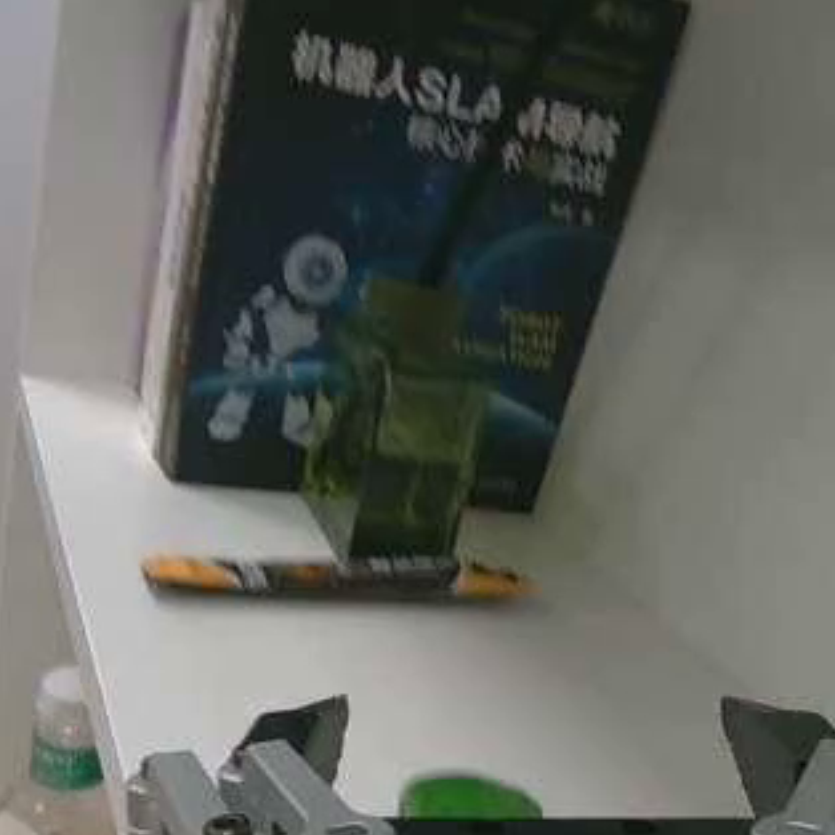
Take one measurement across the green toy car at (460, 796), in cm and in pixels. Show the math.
Actual size ~ 3.5 cm
Edge pixels: (400, 796), (530, 796)
Size in the image = 530 - 400 = 130 px
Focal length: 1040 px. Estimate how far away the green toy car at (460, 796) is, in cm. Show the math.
Distance = focal length * actual size / size in the image = 1040 * 3.5 / 130 = 28.0 cm
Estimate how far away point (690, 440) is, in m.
0.45
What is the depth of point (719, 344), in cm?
43.5
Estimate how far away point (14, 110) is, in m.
1.83
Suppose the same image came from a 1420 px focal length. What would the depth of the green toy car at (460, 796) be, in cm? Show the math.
Distance = focal length * actual size / size in the image = 1420 * 3.5 / 130 = 38.2 cm
